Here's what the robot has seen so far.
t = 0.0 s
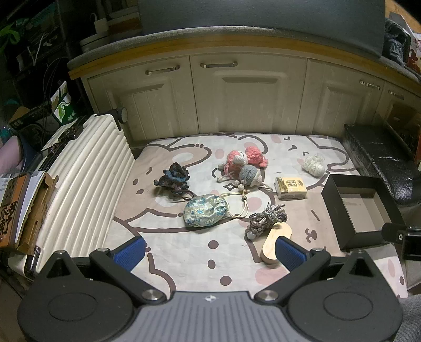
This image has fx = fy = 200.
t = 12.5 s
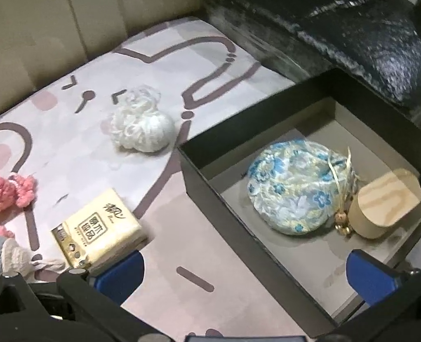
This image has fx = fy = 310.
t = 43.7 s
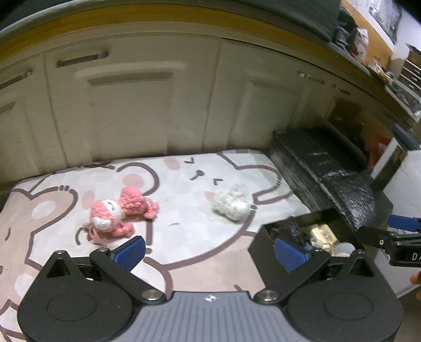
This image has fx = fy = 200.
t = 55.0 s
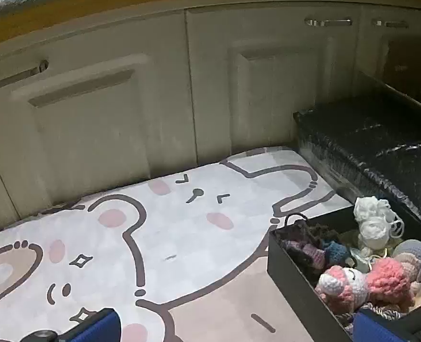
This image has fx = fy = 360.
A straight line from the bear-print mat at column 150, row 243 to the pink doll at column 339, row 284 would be twenty-nine centimetres long.
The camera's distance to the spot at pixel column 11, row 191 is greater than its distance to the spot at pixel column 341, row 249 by seventeen centimetres.
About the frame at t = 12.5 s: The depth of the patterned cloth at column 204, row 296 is twenty-four centimetres.
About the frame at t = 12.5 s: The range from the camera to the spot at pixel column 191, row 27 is forty-five centimetres.
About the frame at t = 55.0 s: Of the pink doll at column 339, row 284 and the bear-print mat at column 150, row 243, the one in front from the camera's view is the pink doll.
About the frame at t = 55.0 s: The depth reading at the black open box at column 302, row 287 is thirty-six centimetres.
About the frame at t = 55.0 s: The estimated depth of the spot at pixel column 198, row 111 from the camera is sixty-three centimetres.
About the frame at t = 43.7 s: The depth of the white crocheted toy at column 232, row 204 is thirty-five centimetres.
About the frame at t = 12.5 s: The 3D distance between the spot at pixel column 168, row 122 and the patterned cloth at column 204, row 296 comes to seventeen centimetres.
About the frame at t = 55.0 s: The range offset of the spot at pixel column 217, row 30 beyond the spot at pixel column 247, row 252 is seven centimetres.
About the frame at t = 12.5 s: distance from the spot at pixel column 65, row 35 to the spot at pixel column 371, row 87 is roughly forty centimetres
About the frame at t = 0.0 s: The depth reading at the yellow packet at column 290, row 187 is forty-six centimetres.
